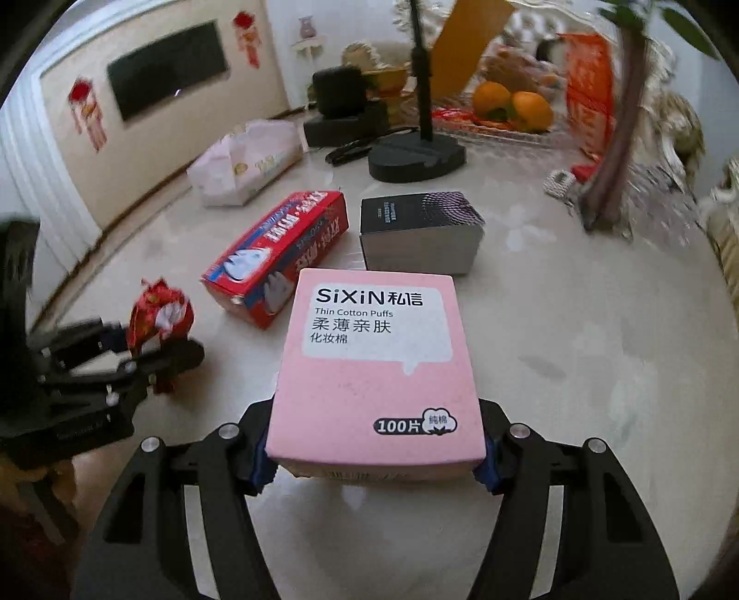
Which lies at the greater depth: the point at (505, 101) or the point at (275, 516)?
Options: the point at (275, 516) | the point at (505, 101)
the point at (505, 101)
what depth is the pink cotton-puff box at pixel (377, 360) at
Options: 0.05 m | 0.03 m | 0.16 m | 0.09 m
0.09 m
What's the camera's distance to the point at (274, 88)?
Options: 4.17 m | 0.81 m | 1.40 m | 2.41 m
2.41 m
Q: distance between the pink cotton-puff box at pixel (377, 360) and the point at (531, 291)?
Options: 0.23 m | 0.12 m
0.12 m
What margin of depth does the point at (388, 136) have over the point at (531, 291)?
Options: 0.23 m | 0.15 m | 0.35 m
0.15 m
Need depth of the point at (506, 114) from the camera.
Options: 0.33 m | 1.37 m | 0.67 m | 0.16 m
0.33 m
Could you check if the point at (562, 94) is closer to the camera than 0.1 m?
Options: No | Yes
No
